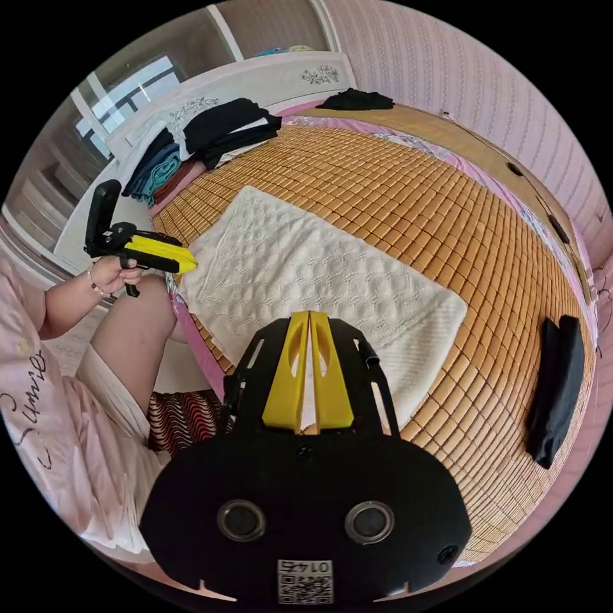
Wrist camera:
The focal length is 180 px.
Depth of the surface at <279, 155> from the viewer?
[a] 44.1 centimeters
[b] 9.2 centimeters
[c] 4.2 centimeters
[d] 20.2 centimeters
a

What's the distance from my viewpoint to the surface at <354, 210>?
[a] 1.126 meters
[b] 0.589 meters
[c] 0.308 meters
c

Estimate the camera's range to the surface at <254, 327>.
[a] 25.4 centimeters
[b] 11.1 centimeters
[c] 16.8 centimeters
a

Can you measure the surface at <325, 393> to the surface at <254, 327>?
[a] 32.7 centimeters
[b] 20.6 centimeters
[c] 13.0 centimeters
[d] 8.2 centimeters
b

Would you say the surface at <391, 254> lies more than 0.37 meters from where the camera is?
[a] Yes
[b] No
b

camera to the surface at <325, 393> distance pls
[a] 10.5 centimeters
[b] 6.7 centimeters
b

